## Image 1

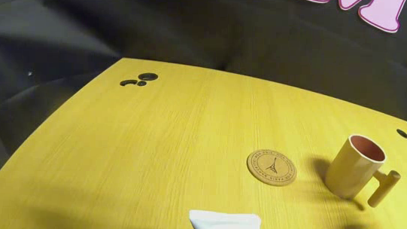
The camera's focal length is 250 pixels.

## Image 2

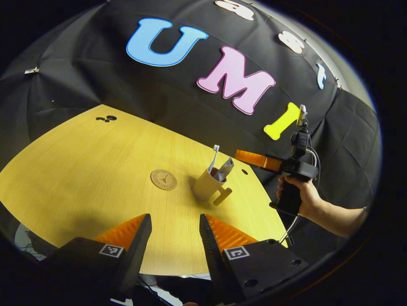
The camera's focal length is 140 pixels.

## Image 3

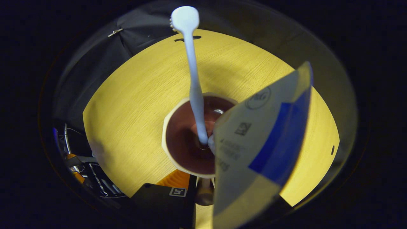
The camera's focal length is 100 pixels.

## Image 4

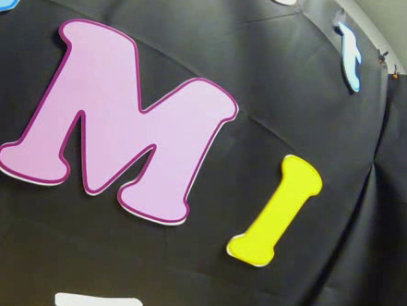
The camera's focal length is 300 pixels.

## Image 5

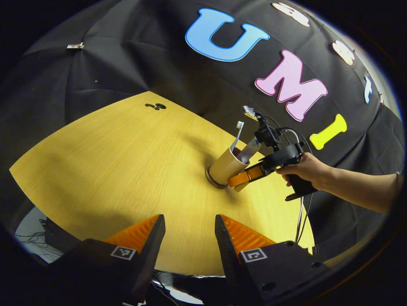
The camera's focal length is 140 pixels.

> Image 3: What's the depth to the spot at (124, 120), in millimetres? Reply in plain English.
Close to 188 millimeters.
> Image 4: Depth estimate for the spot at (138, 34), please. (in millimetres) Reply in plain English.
487 millimeters.
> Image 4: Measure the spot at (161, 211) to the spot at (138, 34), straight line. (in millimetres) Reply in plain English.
Close to 371 millimeters.
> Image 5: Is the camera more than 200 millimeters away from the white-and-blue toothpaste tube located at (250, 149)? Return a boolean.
true
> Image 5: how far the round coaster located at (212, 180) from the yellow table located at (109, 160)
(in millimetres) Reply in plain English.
They're about 277 millimeters apart.
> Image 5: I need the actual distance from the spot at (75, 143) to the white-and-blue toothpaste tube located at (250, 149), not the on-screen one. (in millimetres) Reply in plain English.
Somewhere around 454 millimeters.
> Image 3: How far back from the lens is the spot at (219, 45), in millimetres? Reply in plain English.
Around 263 millimeters.
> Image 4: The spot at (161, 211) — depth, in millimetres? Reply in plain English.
528 millimeters.
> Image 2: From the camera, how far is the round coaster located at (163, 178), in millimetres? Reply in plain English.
I'd estimate 407 millimeters.
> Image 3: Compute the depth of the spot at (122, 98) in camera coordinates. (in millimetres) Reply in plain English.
Estimated at 211 millimeters.
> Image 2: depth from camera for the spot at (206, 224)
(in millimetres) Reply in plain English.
Somewhere near 120 millimeters.
